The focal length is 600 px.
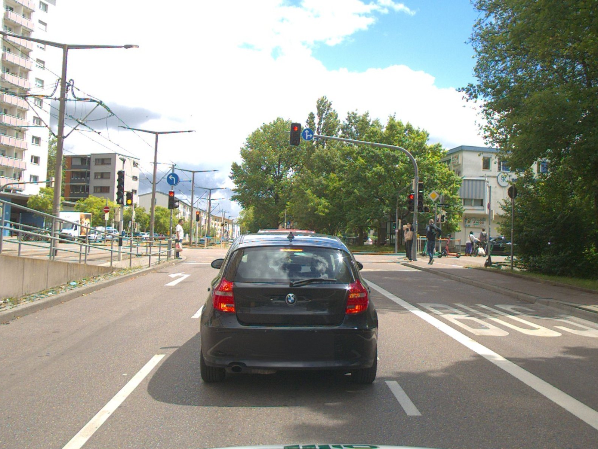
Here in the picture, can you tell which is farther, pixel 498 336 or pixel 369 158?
pixel 369 158

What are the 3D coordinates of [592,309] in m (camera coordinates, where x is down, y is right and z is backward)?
(1.49, 5.39, -11.10)

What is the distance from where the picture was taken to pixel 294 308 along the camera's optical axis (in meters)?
5.25

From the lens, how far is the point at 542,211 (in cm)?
2118

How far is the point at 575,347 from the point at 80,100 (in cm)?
2583

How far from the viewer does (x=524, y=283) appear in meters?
16.7

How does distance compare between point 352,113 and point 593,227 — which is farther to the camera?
point 352,113

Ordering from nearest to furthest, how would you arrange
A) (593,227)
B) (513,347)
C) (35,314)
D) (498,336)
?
(513,347), (498,336), (35,314), (593,227)

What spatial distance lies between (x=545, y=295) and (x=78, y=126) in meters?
22.7

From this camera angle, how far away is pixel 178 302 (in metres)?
12.1

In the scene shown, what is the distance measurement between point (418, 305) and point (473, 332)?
10.6 ft

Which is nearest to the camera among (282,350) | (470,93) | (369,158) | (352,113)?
(282,350)

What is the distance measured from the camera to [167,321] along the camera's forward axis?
9.66m

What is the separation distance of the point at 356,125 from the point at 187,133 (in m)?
25.1

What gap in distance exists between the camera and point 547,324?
9964 millimetres

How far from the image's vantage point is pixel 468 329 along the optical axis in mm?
9279

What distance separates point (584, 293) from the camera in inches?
557

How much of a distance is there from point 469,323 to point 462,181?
51635 millimetres

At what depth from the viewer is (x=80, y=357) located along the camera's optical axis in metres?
6.87

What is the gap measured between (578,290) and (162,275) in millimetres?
11869

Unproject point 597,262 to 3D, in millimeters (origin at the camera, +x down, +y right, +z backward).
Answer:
(1224, 10110, -20419)

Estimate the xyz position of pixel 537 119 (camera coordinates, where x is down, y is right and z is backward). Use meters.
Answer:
(-2.43, 5.79, -14.60)
